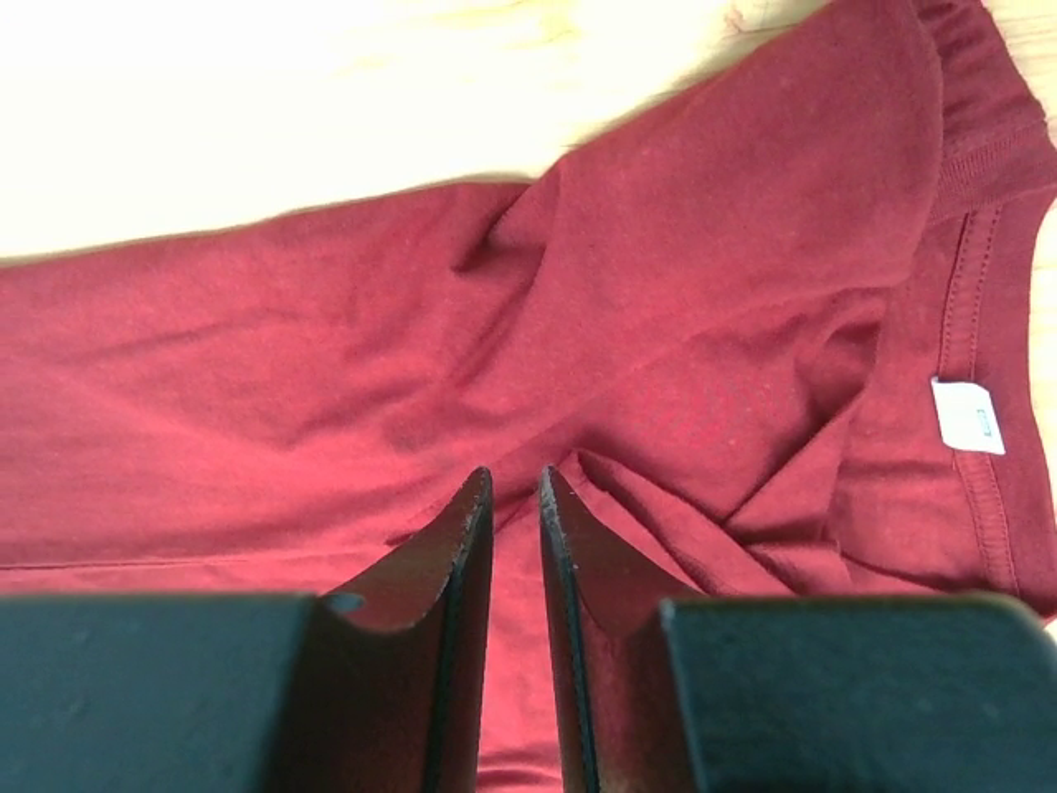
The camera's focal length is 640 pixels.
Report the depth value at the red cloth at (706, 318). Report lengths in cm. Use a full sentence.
The red cloth at (706, 318) is at a depth of 21.0 cm.
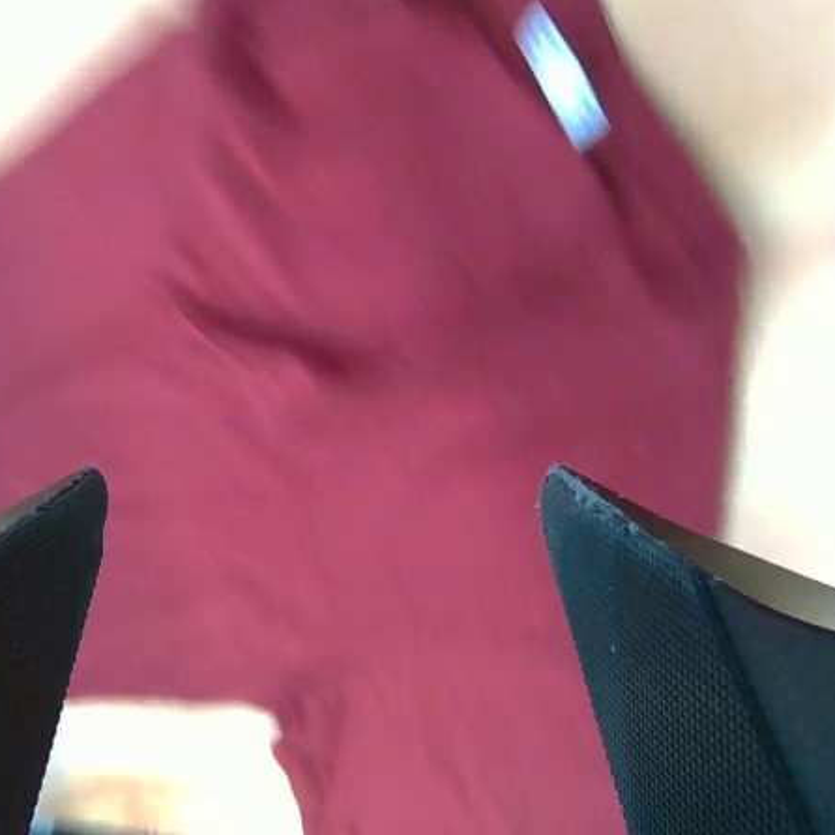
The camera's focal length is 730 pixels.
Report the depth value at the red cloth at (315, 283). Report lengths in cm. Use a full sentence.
The red cloth at (315, 283) is at a depth of 32.9 cm.
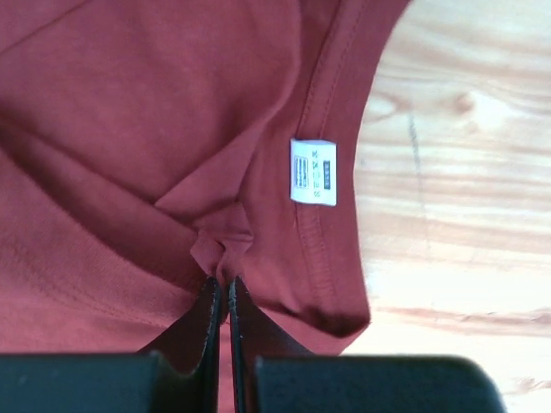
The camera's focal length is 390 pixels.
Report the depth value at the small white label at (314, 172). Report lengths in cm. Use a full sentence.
The small white label at (314, 172) is at a depth of 16.2 cm.
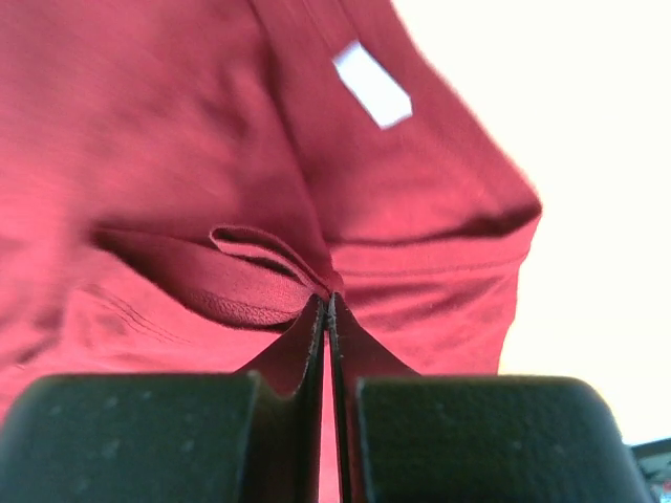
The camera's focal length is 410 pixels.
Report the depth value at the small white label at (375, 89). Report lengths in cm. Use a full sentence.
The small white label at (375, 89) is at a depth of 14.9 cm.
